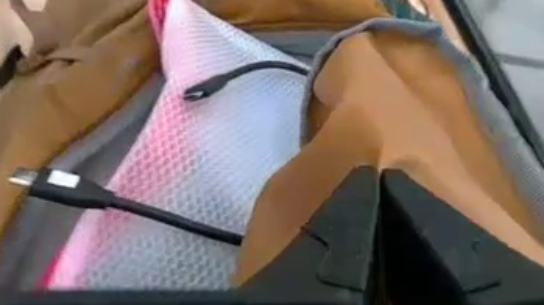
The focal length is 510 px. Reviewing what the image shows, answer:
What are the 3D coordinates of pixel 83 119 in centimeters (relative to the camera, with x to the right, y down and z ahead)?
(-10.1, -1.9, 28.8)

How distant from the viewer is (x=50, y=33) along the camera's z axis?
32.8 centimetres

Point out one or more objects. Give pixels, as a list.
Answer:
- dark cable (131, 212)
- clear pink-edged mesh pouch (201, 137)

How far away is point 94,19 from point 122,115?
8.1 cm

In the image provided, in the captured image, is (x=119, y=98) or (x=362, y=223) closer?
(x=362, y=223)

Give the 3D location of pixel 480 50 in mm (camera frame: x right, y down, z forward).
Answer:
(257, -125, 590)

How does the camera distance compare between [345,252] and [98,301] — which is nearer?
[98,301]

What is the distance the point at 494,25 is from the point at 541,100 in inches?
22.25

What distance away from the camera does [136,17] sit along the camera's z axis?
331 millimetres

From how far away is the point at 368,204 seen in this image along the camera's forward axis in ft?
0.276

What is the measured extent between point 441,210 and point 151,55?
26.8 cm

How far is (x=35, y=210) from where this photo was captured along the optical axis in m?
0.257

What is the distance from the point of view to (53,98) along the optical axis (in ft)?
0.942

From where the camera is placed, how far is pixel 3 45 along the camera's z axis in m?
0.368

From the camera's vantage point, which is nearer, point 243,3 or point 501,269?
point 501,269

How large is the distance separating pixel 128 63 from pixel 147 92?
0.022 metres

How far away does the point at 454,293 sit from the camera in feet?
0.199

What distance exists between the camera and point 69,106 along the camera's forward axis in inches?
11.36
